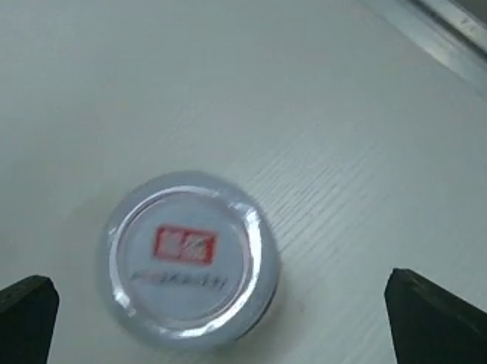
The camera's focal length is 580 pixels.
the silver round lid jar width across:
2.4 inches
